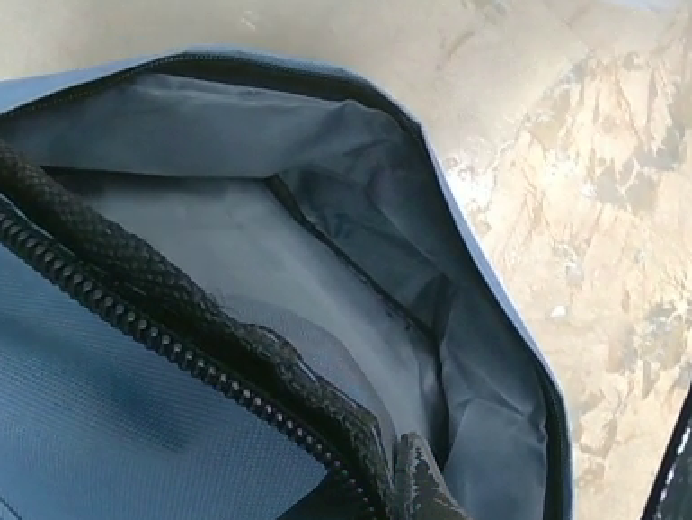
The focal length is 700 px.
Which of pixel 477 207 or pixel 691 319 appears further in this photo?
pixel 691 319

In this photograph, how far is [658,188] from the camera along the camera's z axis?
0.429 metres

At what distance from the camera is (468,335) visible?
1.041ft

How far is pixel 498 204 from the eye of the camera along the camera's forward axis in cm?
39.4

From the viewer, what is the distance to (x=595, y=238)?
16.16 inches

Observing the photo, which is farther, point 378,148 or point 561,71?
point 561,71

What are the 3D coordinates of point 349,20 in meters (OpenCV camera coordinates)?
(0.003, -0.124, 0.383)

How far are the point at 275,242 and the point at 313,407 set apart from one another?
0.228m

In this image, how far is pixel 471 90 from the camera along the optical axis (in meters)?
0.399

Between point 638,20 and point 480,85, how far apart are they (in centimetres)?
12.9

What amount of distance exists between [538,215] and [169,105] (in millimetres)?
216

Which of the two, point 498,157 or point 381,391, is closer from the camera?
point 381,391

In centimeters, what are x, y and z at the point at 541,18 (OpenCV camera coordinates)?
(11.6, -14.2, 41.9)

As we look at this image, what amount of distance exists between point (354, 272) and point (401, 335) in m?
0.038

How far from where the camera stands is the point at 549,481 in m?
0.285

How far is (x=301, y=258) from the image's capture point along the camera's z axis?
1.101 ft

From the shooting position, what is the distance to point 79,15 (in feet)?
1.133

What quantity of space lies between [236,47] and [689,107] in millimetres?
287

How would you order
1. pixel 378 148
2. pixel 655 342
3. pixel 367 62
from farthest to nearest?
pixel 655 342
pixel 367 62
pixel 378 148

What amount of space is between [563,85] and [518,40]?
3.8cm

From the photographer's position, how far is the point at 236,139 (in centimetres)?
30.1

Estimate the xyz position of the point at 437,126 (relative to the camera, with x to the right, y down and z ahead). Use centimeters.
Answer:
(5.1, -7.2, 39.0)

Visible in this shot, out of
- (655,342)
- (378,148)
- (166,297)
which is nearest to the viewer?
(166,297)
